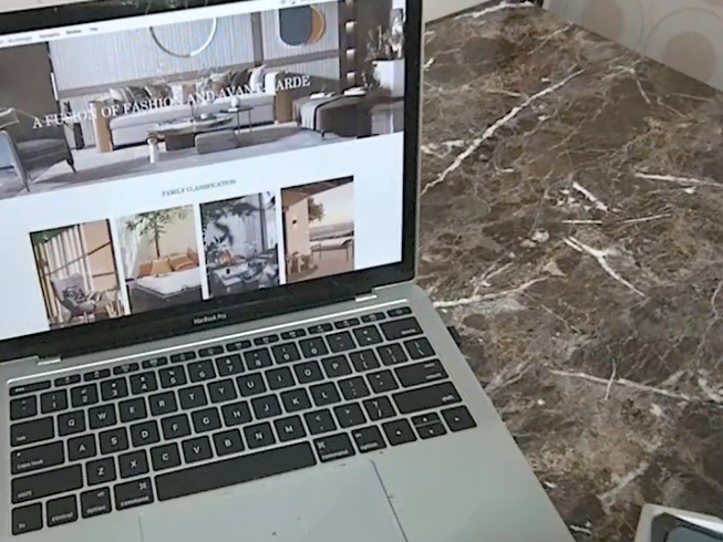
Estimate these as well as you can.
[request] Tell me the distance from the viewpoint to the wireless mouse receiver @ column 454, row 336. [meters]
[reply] about 0.516m
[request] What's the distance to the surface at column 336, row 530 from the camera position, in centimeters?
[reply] about 40.2cm
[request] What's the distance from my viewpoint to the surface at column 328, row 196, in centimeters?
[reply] about 49.2cm
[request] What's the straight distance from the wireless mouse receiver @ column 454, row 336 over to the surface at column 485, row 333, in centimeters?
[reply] about 2.5cm
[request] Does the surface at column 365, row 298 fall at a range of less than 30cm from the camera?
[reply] nope
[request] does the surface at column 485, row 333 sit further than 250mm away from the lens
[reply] yep
